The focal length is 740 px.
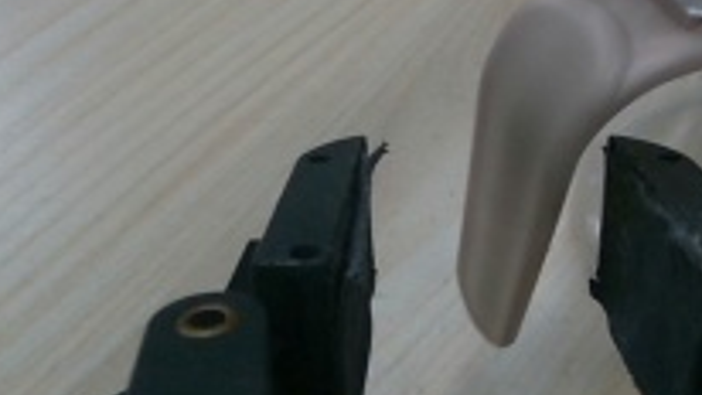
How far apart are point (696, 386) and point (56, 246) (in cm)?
13.9

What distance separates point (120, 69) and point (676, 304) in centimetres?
16.5

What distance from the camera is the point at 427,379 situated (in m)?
0.148

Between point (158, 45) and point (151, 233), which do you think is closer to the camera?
point (151, 233)

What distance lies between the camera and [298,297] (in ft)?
0.248

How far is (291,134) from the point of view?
0.185 m

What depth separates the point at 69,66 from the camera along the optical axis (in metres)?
0.206

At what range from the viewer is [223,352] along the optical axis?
68 mm

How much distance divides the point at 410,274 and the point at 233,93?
0.230 ft

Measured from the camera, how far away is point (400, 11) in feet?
0.673

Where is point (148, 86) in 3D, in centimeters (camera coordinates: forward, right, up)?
(19.9, -5.3, 2.9)

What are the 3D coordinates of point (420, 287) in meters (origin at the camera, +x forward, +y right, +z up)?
(0.158, 0.015, -0.019)

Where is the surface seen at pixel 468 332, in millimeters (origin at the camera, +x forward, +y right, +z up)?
(152, 24, -27)

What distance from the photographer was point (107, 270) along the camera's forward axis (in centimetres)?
16.6

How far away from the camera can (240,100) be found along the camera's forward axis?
0.193m

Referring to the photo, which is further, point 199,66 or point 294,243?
point 199,66

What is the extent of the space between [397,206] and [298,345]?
0.095 metres

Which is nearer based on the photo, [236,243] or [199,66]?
[236,243]

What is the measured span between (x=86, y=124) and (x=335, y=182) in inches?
4.75

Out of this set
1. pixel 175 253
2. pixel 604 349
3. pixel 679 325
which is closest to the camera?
pixel 679 325

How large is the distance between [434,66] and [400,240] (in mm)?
53

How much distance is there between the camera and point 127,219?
6.82 inches

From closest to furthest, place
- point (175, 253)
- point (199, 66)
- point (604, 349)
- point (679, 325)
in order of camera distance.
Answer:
point (679, 325) < point (604, 349) < point (175, 253) < point (199, 66)
